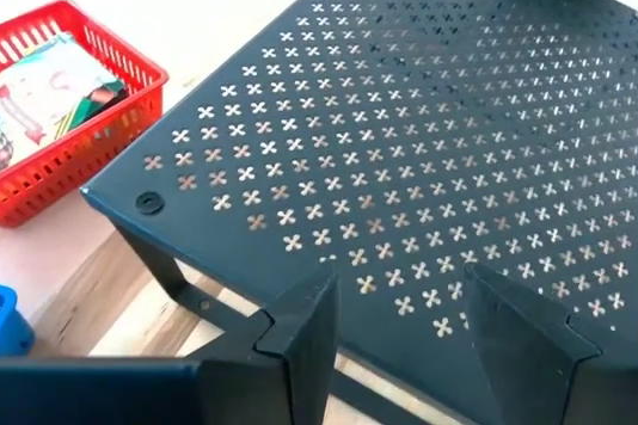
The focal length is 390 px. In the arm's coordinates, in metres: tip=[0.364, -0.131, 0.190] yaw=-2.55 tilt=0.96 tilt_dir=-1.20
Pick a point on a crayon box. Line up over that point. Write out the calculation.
Crayon box: at (26, 85)
Spot straight below the gripper: (363, 320)
Offset right in the picture ≈ -0.207 m
Offset up in the picture ≈ 0.170 m
Picture right, in the arm's axes = (cos(yaw), sin(yaw)) = (cos(-2.55), sin(-2.55)) = (-0.830, -0.558)
Picture up, in the arm's axes = (-sin(yaw), cos(yaw)) = (0.558, -0.830)
Move = offset right · picture right + offset up · picture up = -0.207 · (-0.830, -0.558) + 0.170 · (0.558, -0.830) = (0.267, -0.026) m
Goal = tip + move = (0.364, -0.131) + (0.267, -0.026) = (0.631, -0.157) m
Distance to move = √(0.267² + (-0.026)²) = 0.268 m
Lined up before the move (within 0.02 m)? 0.268 ≥ 0.02, so no
